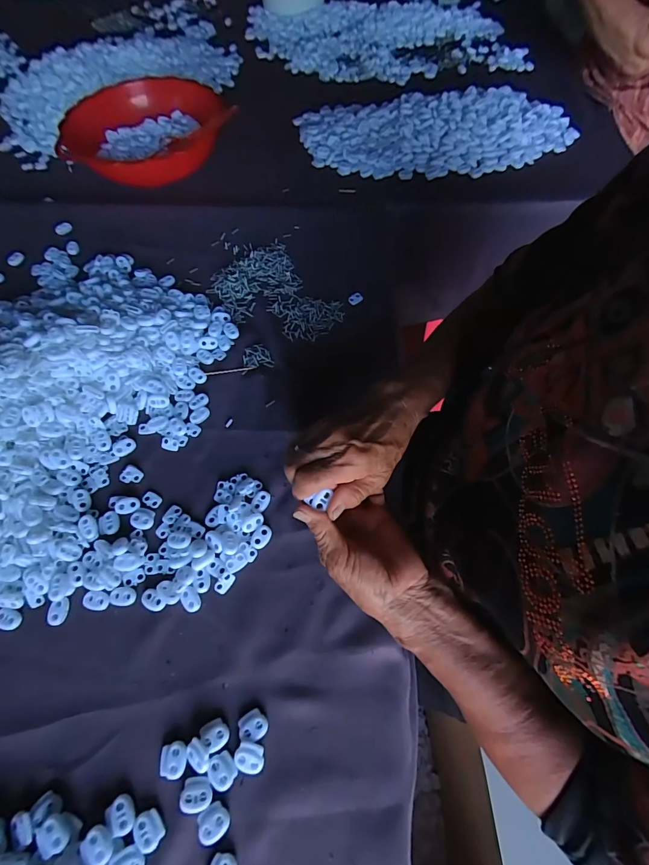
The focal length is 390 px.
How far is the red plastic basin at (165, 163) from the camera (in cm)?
60.4
